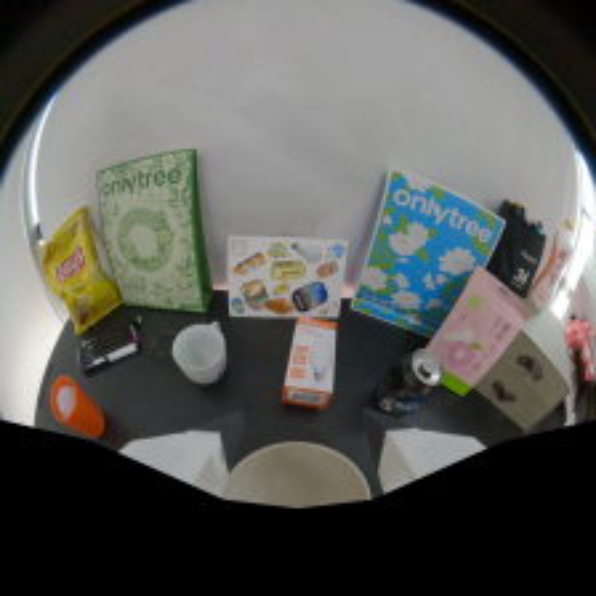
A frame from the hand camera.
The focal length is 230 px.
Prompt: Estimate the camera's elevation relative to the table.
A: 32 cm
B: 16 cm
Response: A

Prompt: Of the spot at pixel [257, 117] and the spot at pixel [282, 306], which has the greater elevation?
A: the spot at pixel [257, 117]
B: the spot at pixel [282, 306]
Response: A

